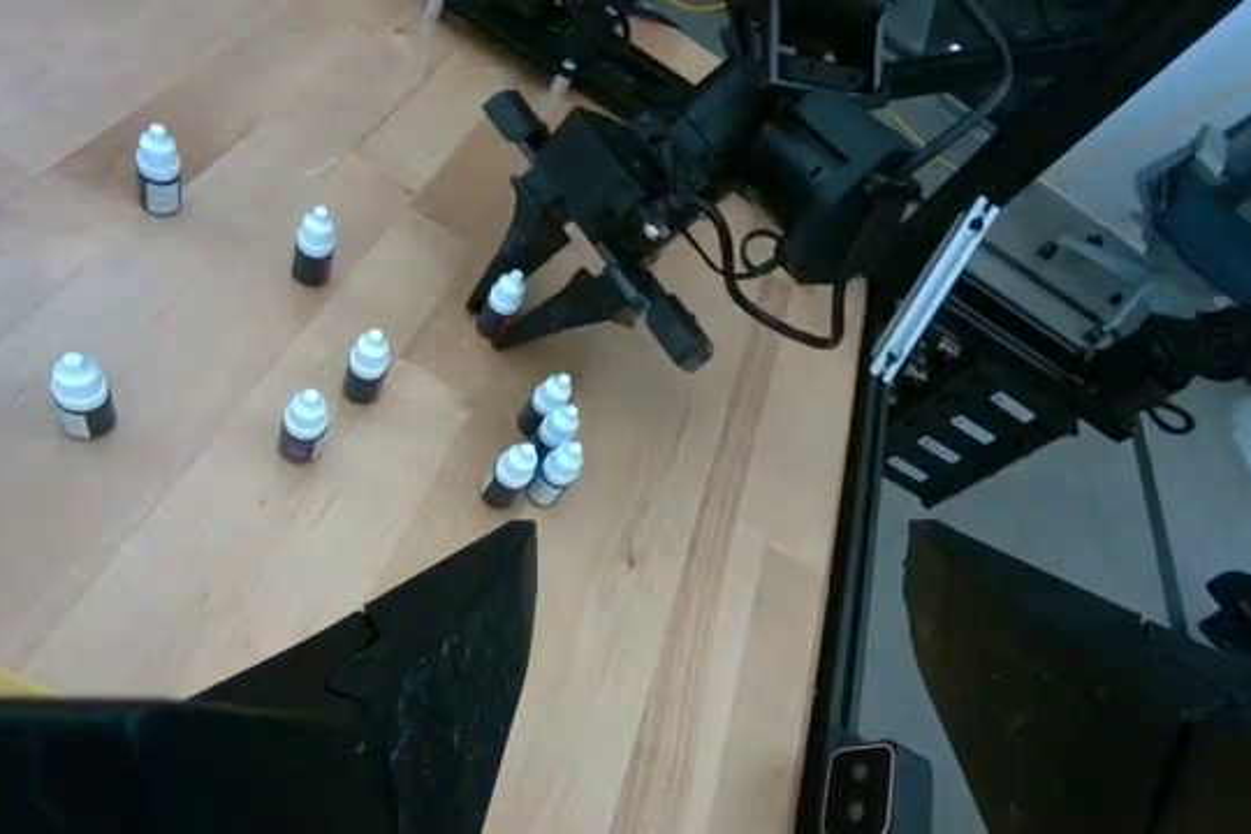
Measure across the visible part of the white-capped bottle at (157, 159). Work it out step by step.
Physical size ≈ 4.5 cm
Edges: (155, 123), (161, 213)
Size in pixels = √((161 − 155)² + (213 − 123)²) = 90 px
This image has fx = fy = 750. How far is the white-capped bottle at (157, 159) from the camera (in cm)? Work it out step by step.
Distance = focal length × physical size ÷ size in pixels = 750 × 4.5 ÷ 90 = 37.5 cm
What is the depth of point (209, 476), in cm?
32.7
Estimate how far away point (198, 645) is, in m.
0.293
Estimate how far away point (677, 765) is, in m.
0.358
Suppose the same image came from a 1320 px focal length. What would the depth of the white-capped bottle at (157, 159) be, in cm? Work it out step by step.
Distance = focal length × physical size ÷ size in pixels = 1320 × 4.5 ÷ 90 = 66.0 cm
